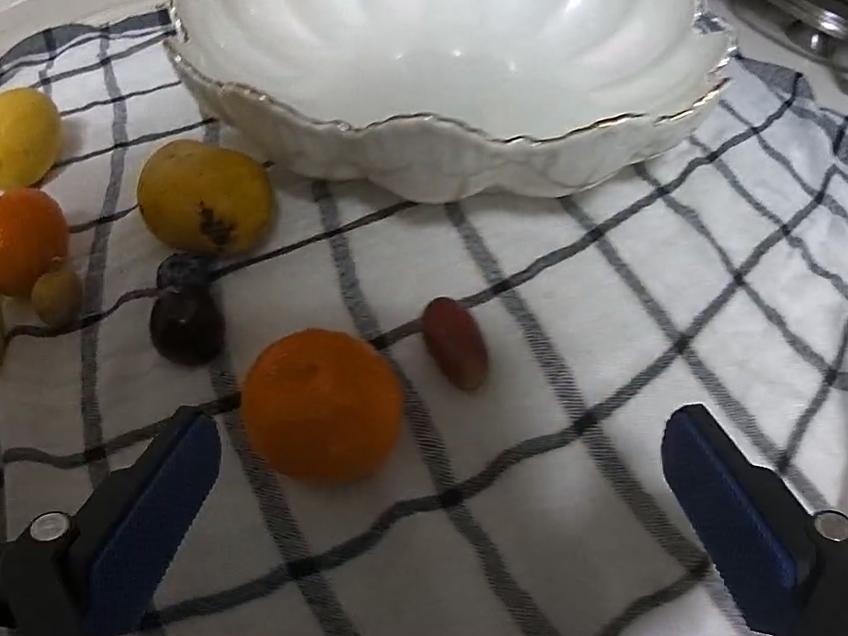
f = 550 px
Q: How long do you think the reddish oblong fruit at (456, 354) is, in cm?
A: The physical length of the reddish oblong fruit at (456, 354) comes to roughly 3.3 cm.
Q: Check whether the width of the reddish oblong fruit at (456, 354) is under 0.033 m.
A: yep
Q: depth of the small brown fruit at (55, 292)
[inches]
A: The small brown fruit at (55, 292) appears at a camera distance of 6.9 in.
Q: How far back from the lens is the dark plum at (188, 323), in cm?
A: The camera sees the dark plum at (188, 323) at a depth of 16.9 cm.
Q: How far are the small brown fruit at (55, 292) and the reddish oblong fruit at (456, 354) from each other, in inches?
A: Going straight from the small brown fruit at (55, 292) to the reddish oblong fruit at (456, 354) covers 6.1 in.
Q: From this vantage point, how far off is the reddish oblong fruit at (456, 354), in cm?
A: The reddish oblong fruit at (456, 354) sits 17.2 cm from the camera.
